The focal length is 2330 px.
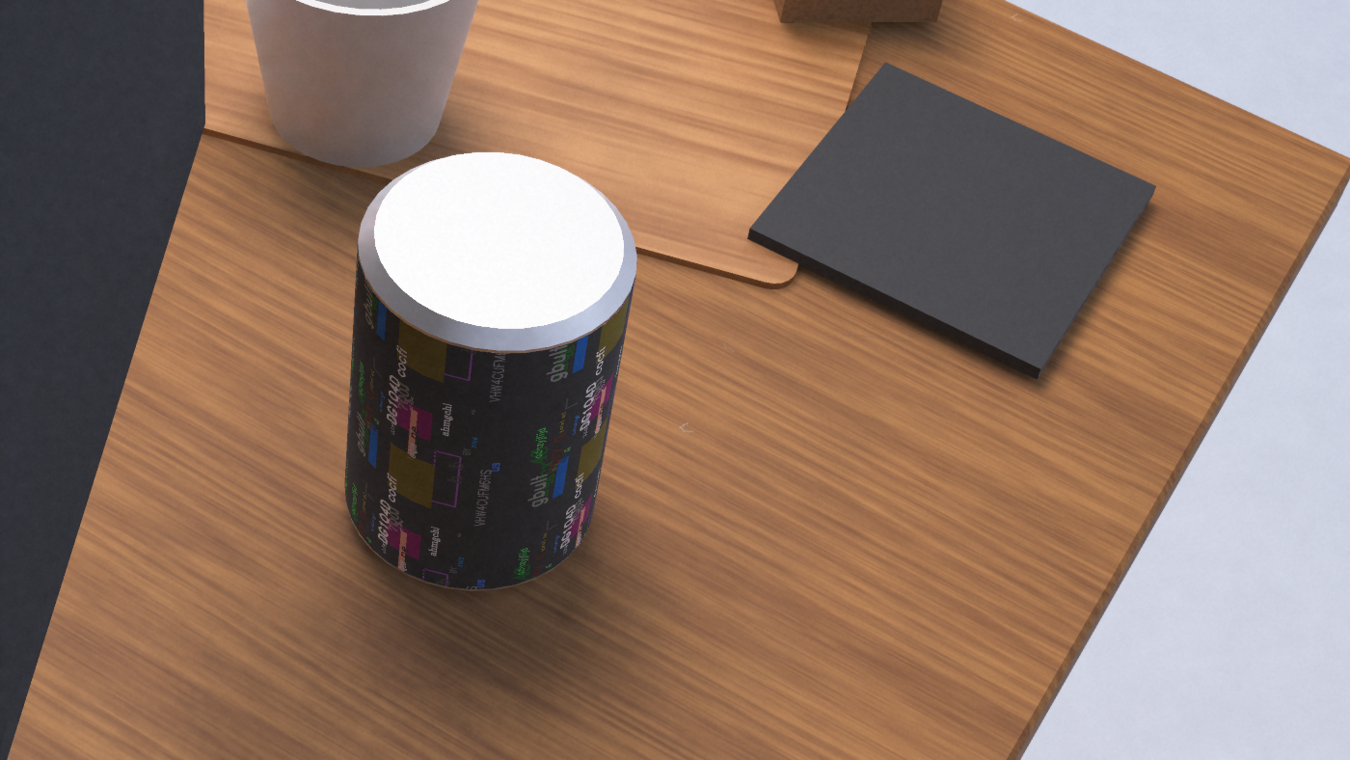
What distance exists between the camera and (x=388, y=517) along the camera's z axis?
0.656 m

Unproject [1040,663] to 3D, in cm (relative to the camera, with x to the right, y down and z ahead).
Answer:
(10.7, 8.3, 68.4)

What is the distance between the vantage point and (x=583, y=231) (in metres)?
0.621

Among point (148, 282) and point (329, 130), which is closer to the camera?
point (148, 282)

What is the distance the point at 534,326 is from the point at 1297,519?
4.898 ft

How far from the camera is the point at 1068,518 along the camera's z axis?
0.724 meters

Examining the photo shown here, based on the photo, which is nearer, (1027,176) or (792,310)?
(792,310)

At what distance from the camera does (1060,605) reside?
700mm

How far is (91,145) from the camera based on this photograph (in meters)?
0.482

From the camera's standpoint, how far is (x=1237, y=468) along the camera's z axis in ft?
6.568

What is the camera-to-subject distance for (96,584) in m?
0.657

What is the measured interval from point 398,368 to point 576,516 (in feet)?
0.274

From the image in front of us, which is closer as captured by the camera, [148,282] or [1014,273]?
[148,282]

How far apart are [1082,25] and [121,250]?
196.4 cm

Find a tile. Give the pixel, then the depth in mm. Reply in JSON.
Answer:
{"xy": [956, 218], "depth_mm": 797}

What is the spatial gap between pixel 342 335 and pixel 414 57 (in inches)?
3.60

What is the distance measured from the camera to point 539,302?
601 mm

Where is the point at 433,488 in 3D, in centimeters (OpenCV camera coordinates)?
(-6.6, 3.0, 63.7)
